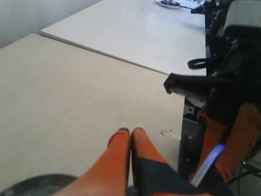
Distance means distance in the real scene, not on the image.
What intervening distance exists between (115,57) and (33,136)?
0.467 metres

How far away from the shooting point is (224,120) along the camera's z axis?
0.783 feet

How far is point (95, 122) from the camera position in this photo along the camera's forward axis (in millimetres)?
546

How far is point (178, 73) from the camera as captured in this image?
83.1cm

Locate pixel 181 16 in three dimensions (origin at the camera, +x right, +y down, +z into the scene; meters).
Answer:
(0.384, -0.543, 1.512)

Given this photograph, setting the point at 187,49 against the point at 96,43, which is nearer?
the point at 96,43

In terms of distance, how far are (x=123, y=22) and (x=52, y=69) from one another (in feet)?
2.029

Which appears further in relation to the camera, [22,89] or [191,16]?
[191,16]

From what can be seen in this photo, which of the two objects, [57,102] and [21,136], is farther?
[57,102]

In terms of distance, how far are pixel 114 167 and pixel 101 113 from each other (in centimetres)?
51.0

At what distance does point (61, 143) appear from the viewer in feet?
1.560

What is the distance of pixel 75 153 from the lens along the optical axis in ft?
1.519

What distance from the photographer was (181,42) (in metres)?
1.101

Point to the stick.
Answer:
[208, 161]

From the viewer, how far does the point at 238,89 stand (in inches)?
9.15

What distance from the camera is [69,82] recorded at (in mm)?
656

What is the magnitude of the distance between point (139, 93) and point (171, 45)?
485 mm

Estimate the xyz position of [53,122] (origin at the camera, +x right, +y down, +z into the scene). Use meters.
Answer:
(-0.197, 0.087, 0.518)
